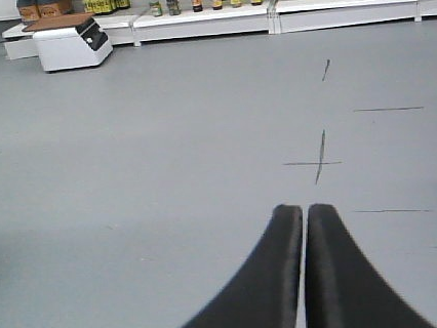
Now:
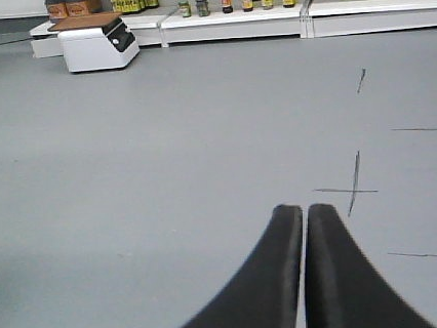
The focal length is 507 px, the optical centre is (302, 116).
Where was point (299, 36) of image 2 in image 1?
[267, 32]
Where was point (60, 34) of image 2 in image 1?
[34, 34]
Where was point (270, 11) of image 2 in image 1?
[238, 9]
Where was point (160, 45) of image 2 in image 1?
[133, 44]
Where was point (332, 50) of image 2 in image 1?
[299, 44]
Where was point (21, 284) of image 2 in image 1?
[17, 256]
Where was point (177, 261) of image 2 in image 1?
[163, 229]
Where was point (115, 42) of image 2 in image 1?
[89, 41]
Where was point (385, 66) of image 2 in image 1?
[347, 56]
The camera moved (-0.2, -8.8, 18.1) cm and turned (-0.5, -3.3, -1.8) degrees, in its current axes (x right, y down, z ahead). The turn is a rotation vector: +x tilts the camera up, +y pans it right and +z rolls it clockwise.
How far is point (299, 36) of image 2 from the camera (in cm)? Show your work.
Same point in image 1: (267, 32)
Lens distortion: small
With the camera's turn undone = (267, 32) rotated by (0.5, 3.3, 1.8) degrees = (299, 27)
Parallax in y = 27 - 36 = -9 px, too small to triangulate
Estimated depth ≈ 318.0 cm
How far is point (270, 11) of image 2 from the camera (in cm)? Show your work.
Same point in image 1: (238, 9)
Lens distortion: small
With the camera's turn undone = (238, 9) rotated by (0.5, 3.3, 1.8) degrees = (271, 3)
Parallax in y = 3 - 11 = -8 px, too small to triangulate
Estimated depth ≈ 318.4 cm
